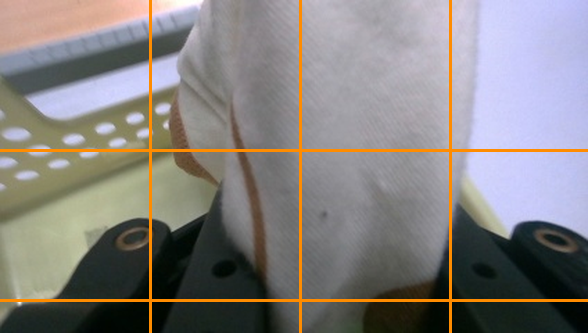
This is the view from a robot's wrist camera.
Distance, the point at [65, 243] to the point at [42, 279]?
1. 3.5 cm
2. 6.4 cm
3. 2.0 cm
3
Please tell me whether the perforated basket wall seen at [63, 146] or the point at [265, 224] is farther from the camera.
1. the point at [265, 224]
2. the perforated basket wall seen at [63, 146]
2
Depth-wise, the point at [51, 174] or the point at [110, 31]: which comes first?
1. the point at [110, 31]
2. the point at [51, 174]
1
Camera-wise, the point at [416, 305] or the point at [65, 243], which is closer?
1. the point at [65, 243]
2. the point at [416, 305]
2
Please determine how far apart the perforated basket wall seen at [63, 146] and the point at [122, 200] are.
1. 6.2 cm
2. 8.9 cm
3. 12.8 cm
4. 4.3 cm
4
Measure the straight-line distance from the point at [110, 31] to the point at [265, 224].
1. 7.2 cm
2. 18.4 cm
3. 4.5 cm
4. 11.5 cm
4
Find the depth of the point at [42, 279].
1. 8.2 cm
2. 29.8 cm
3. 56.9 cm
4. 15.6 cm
4
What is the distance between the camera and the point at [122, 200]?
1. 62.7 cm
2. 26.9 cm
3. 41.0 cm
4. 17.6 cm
4
